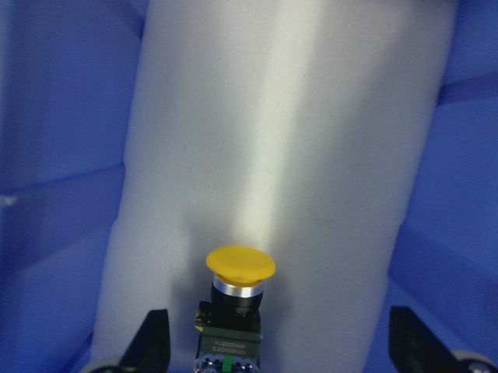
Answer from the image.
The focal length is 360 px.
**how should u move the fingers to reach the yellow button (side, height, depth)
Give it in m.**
0.016 m left, 0.009 m up and 0.041 m forward.

